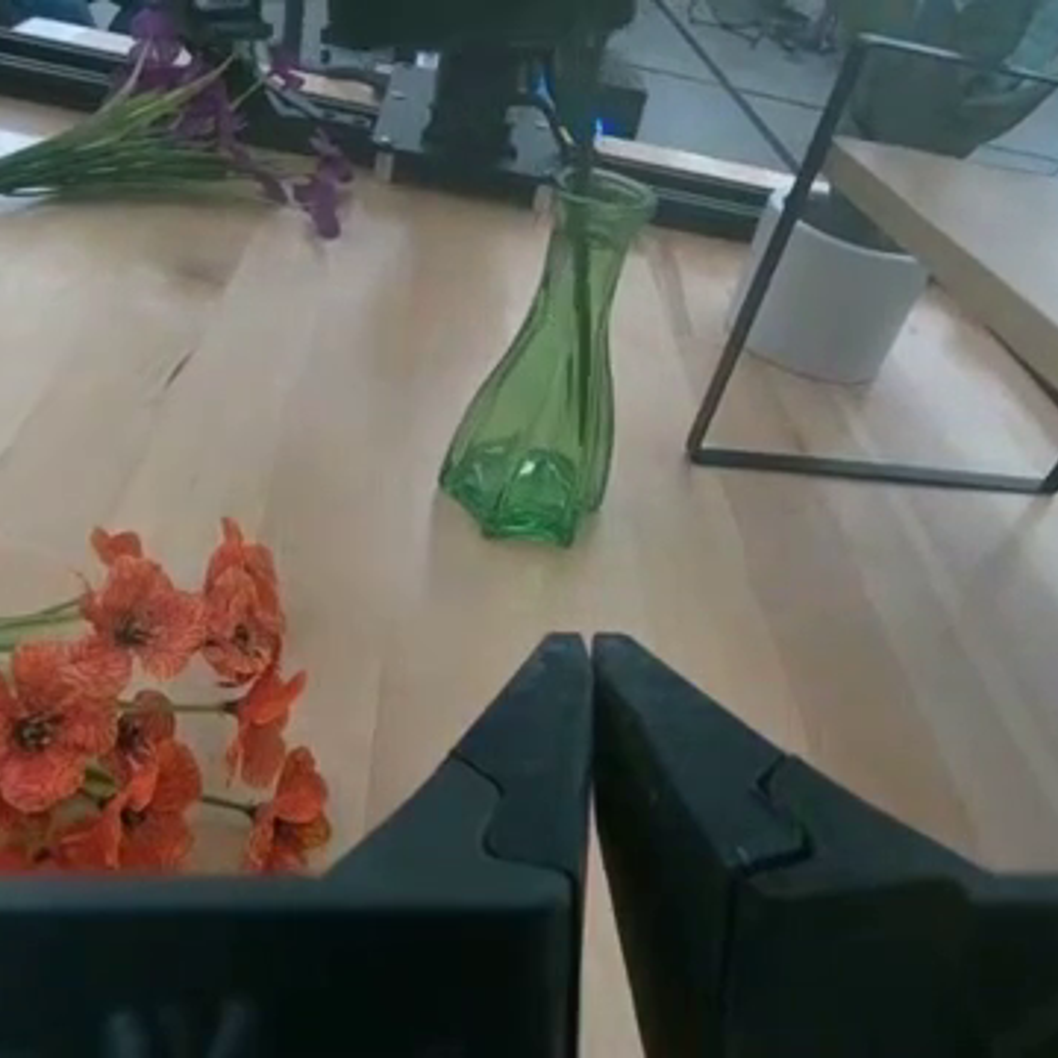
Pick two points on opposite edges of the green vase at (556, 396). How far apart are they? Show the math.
Actual span ≈ 13.4 cm
Edge pixels: (499, 535), (645, 185)
Apparent span = √((645 - 499)² + (535 - 185)²) = 379 px
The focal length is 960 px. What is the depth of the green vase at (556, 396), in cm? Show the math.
Depth = focal length × actual span / apparent span = 960 × 13.4 / 379 = 33.9 cm
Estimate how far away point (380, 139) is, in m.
0.61
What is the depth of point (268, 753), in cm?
22.3
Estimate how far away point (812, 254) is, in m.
0.49
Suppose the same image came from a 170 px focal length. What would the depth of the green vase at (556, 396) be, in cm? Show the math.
Depth = focal length × actual span / apparent span = 170 × 13.4 / 379 = 6.0 cm
